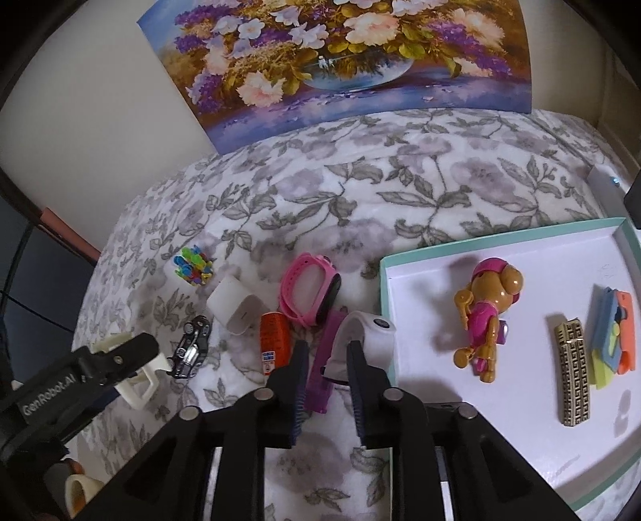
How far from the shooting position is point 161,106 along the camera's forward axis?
0.346 metres

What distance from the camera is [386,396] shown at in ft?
0.244

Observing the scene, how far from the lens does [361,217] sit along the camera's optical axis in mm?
233

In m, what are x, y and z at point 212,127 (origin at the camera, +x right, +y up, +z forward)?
(-0.218, 0.300, 0.372)

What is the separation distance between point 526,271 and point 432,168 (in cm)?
14.7

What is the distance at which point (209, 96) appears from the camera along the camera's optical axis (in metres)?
0.313

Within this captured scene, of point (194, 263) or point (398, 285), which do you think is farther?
point (194, 263)

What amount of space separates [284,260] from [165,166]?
542 millimetres

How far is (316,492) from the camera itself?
0.141 metres

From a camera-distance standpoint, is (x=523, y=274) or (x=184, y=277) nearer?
(x=523, y=274)

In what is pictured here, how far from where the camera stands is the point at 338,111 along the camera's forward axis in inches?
12.80

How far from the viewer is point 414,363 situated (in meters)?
0.162

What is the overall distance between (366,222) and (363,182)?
56 millimetres

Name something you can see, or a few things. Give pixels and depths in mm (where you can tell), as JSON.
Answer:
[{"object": "teal-rimmed tray", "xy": [385, 289], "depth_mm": 168}, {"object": "floral blanket", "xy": [361, 192], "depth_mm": 247}, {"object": "orange tube", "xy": [273, 337], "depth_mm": 192}, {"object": "pink watch", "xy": [311, 293]}, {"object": "purple strip", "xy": [323, 361]}, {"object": "white strap", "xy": [373, 333]}]

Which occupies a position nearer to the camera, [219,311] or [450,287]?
[450,287]

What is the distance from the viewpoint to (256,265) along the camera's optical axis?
25.6 centimetres

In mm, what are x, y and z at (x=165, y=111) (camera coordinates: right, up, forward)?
(-354, 380, 359)

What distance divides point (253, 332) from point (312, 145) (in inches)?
10.77
